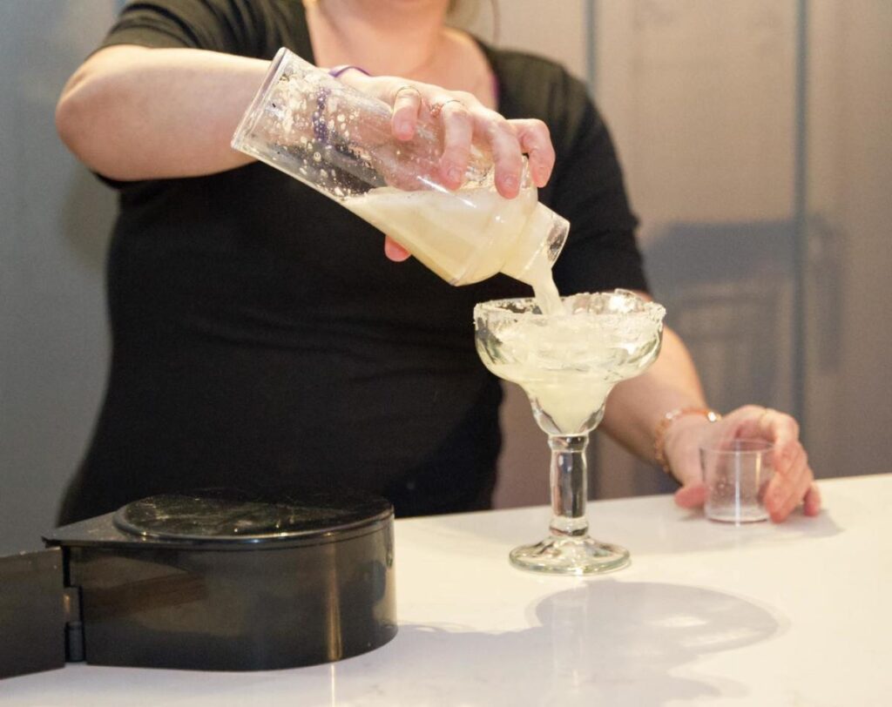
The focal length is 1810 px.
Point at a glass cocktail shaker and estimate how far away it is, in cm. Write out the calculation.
Location: (395, 178)
Endpoints: (256, 96), (550, 266)
Size in pixels = sqrt((550 - 256)**2 + (266 - 96)**2) = 340 px
Real size ~ 18.9 cm
Depth = focal length * real size / size in pixels = 1810 * 18.9 / 340 = 100.6 cm
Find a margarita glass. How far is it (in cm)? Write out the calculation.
Location: (570, 400)
Endpoints: (567, 573), (572, 295)
Size in pixels = sqrt((572 - 567)**2 + (573 - 295)**2) = 278 px
Real size ~ 16.6 cm
Depth = focal length * real size / size in pixels = 1810 * 16.6 / 278 = 108.1 cm
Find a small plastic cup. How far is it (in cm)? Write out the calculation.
Location: (737, 480)
Endpoints: (732, 522), (742, 440)
Size in pixels = sqrt((742 - 732)**2 + (522 - 440)**2) = 83 px
Real size ~ 5.8 cm
Depth = focal length * real size / size in pixels = 1810 * 5.8 / 83 = 126.5 cm
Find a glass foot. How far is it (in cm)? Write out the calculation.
Location: (570, 556)
Endpoints: (510, 555), (628, 556)
Size in pixels = sqrt((628 - 510)**2 + (556 - 555)**2) = 118 px
Real size ~ 7.3 cm
Depth = focal length * real size / size in pixels = 1810 * 7.3 / 118 = 112.0 cm
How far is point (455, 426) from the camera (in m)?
1.484
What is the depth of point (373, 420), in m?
1.434
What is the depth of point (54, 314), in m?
1.738
